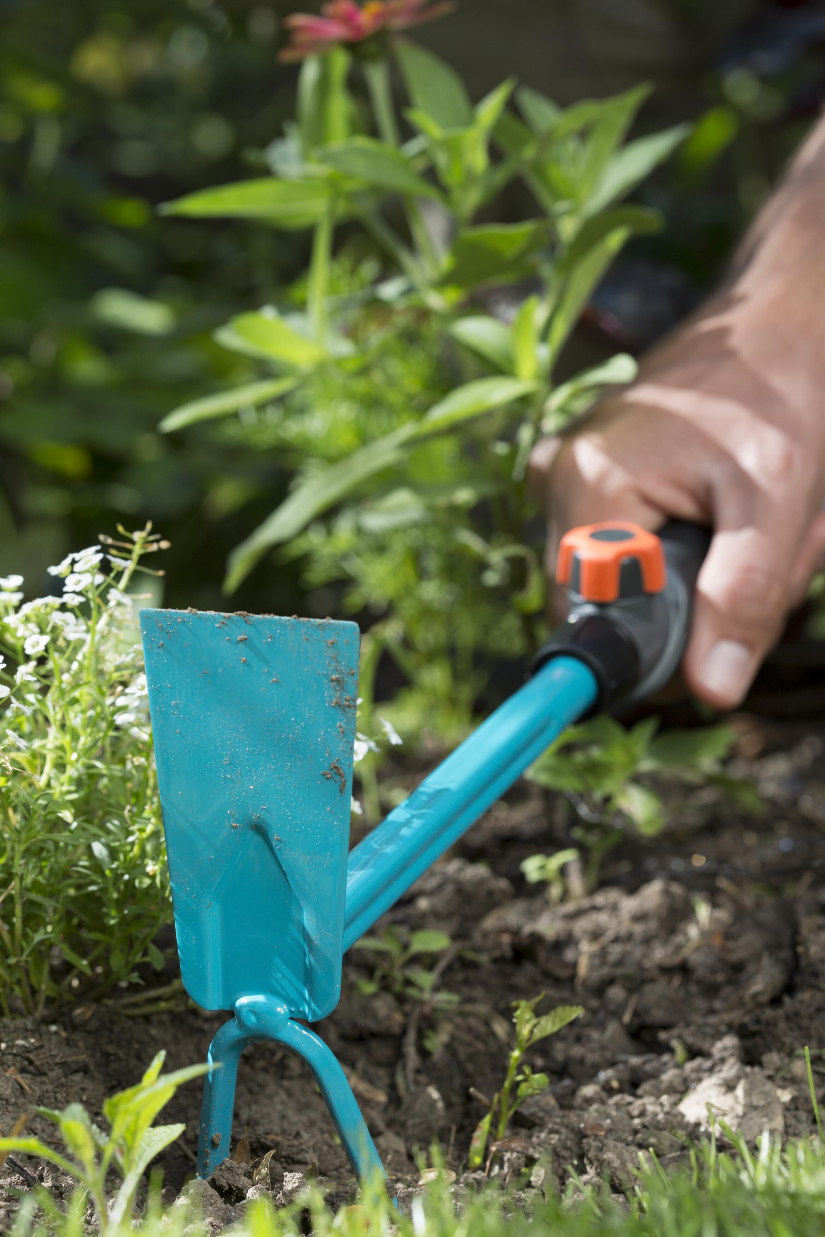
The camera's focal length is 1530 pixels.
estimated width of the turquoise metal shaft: 2.0 cm
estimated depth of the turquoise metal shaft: 46.0 cm
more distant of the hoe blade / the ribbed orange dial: the ribbed orange dial
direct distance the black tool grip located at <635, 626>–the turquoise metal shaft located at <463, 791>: 11.3 cm
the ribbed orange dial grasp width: 3.7 cm
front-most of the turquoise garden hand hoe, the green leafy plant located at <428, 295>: the turquoise garden hand hoe
